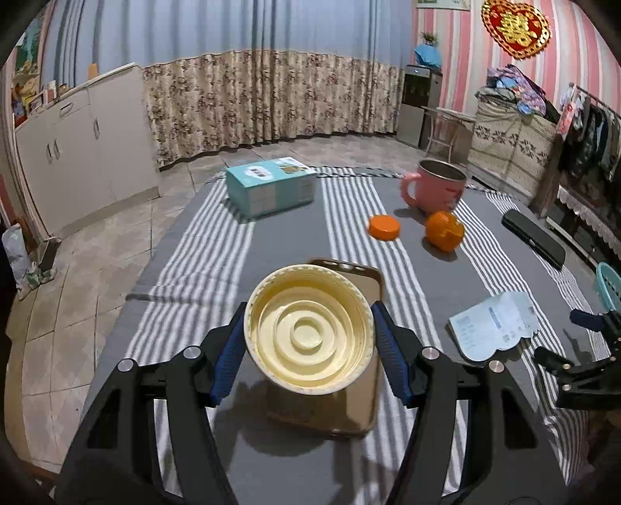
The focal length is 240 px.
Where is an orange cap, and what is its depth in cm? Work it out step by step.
Position in the image: (384, 226)
Edges: (366, 228), (400, 228)
Apparent span = 400 - 366 = 34 px
True span ≈ 4.1 cm
Depth = focal length × true span / apparent span = 240 × 4.1 / 34 = 28.9 cm
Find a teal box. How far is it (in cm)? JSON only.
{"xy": [271, 184], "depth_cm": 28.1}
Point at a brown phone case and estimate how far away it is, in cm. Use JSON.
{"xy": [360, 392], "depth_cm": 13.5}
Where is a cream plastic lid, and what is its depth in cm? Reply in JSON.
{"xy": [308, 329], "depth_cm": 10.3}
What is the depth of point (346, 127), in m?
2.470
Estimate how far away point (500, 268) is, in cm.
23.7
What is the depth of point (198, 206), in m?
0.315
